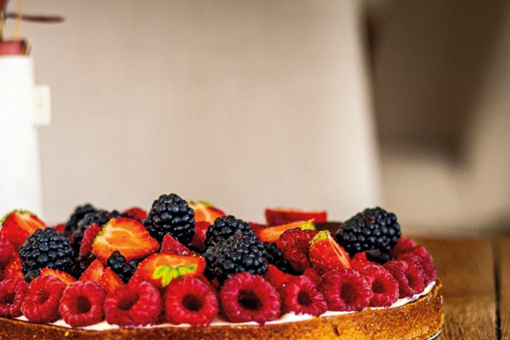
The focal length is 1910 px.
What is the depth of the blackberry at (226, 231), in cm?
84.3
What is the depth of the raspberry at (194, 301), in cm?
79.6
